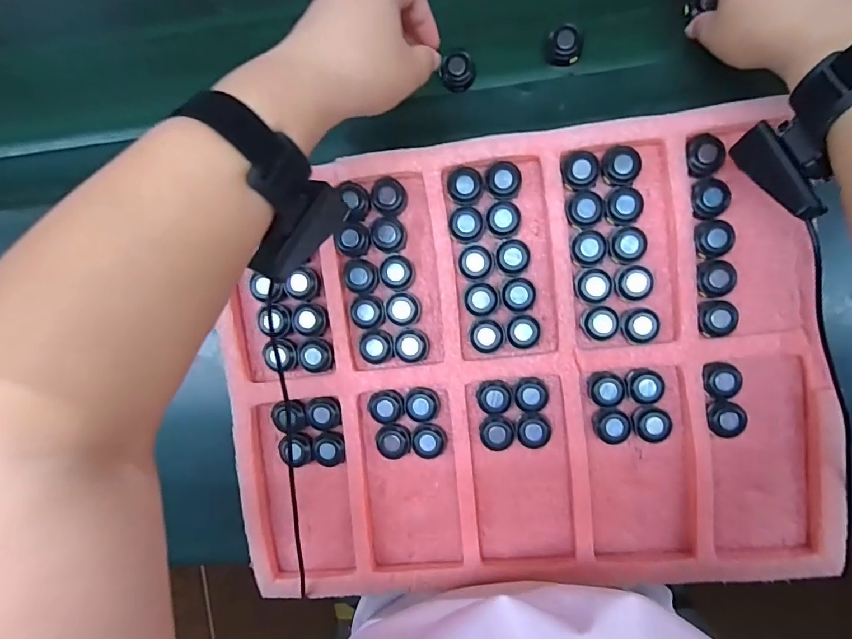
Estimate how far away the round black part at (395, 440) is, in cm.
37.4
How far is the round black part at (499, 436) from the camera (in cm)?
36.5
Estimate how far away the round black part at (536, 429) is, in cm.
36.3
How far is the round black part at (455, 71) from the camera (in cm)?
36.9
